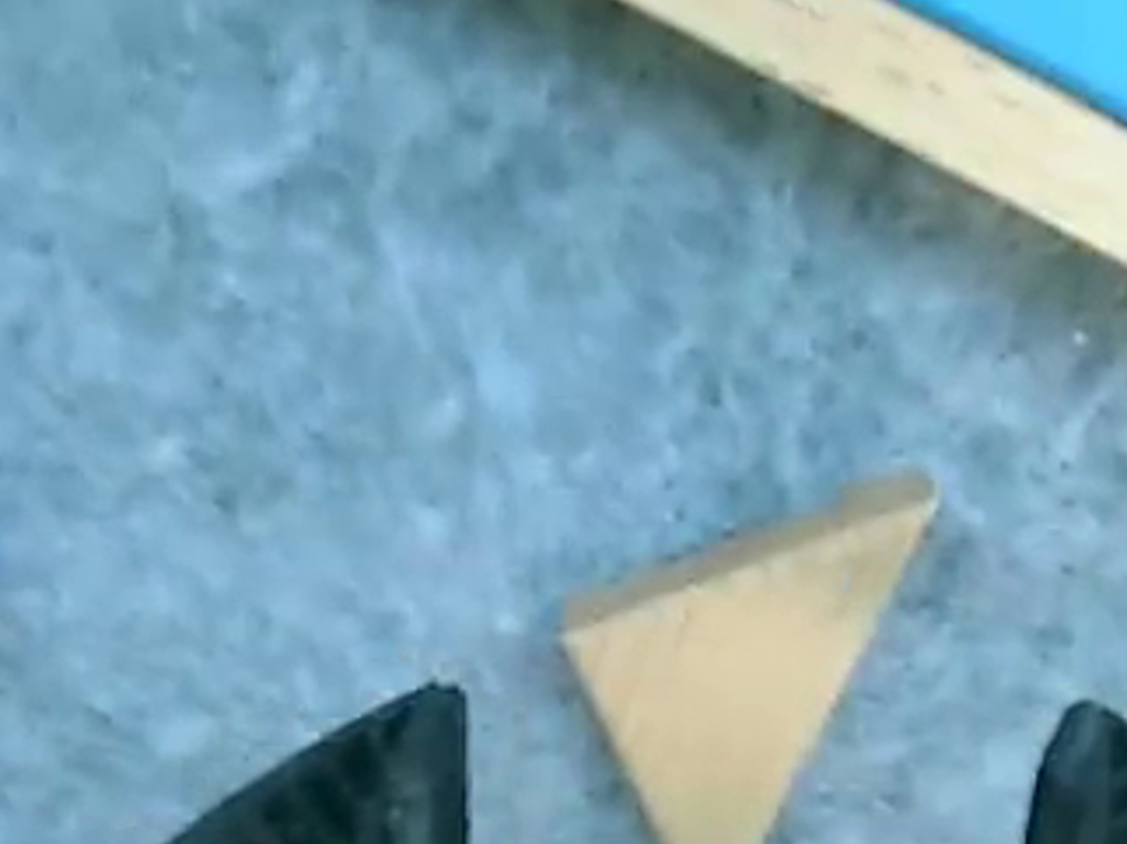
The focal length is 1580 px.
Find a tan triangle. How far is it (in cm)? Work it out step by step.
Location: (719, 656)
Endpoints: (603, 593), (830, 710)
Size in pixels = √((830 - 603)² + (710 - 593)²) = 255 px
True size ≈ 2.3 cm
Depth = focal length · true size / size in pixels = 1580 · 2.3 / 255 = 14.3 cm
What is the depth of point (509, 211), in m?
0.135
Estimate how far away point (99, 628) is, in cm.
14.9
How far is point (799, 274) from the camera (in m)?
0.135
